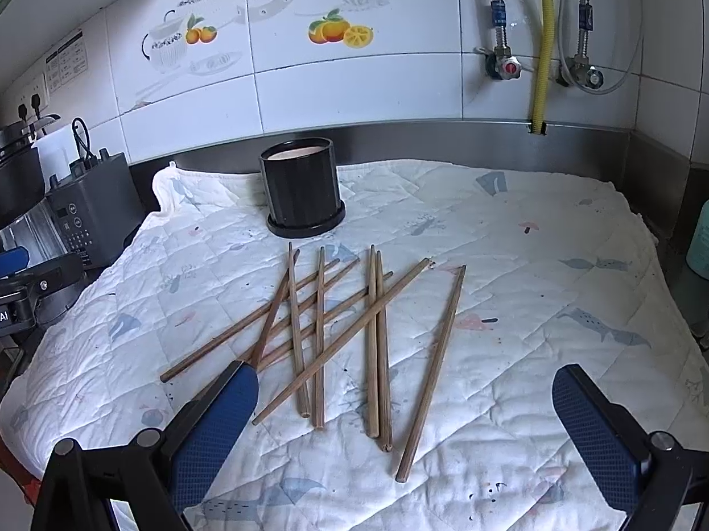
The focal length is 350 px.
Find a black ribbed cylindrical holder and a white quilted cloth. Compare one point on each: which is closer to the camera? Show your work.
Black ribbed cylindrical holder: pixel (302, 186), depth ≈ 42.3 cm
White quilted cloth: pixel (543, 265), depth ≈ 37.1 cm
Comparison: 37.1 < 42.3
Answer: white quilted cloth
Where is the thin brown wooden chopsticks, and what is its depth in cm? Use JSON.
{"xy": [345, 328], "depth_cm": 31.1}
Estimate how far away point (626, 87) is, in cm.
46.7
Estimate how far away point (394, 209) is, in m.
0.506
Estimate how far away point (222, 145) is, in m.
0.519
